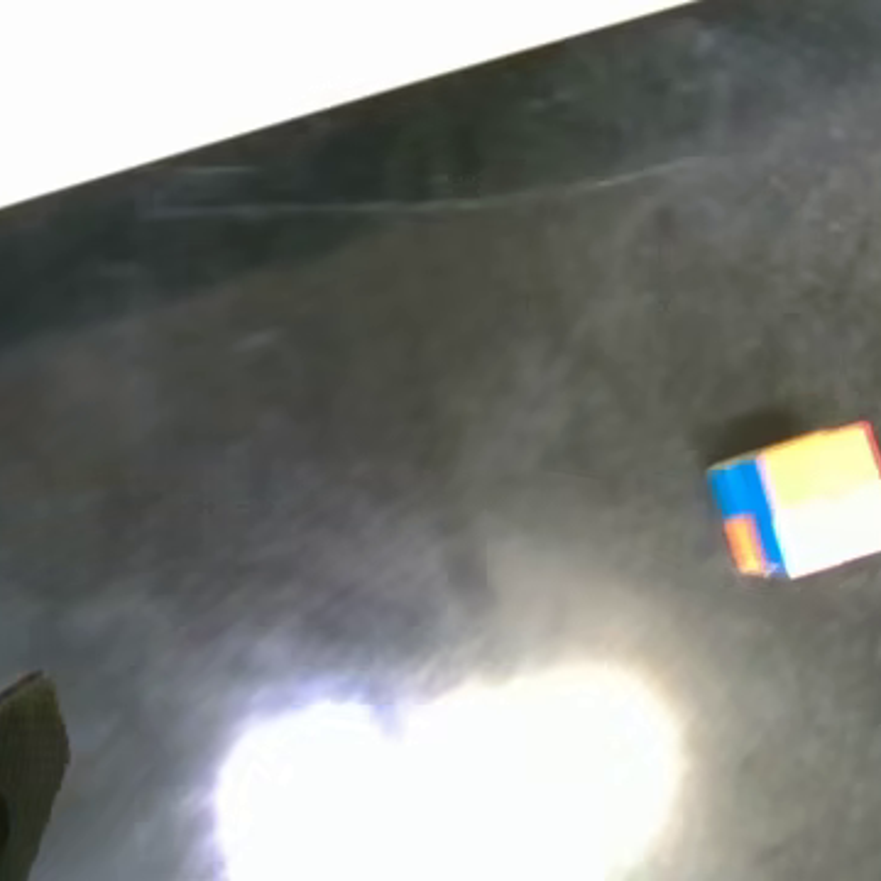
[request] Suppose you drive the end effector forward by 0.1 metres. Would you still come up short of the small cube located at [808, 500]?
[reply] yep
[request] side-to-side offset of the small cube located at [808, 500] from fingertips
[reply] right by 149 millimetres
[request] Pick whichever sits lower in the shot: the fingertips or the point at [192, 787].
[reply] the point at [192, 787]
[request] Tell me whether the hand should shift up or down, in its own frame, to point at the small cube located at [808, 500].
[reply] down
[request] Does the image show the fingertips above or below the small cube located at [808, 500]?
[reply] below
